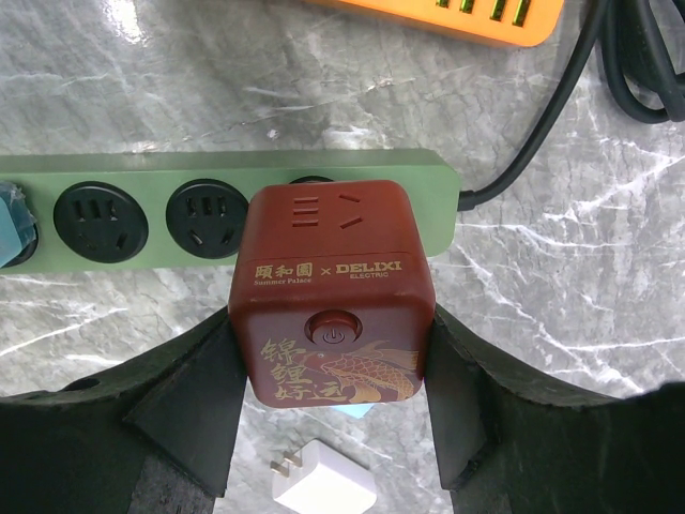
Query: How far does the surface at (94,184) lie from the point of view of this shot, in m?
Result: 0.168 m
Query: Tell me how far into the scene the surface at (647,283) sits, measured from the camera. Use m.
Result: 0.265 m
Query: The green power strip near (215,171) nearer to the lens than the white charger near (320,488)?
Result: yes
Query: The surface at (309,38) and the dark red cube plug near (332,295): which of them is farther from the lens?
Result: the surface at (309,38)
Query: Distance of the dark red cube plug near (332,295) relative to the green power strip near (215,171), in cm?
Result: 9.3 cm
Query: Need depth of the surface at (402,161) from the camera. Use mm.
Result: 187 mm
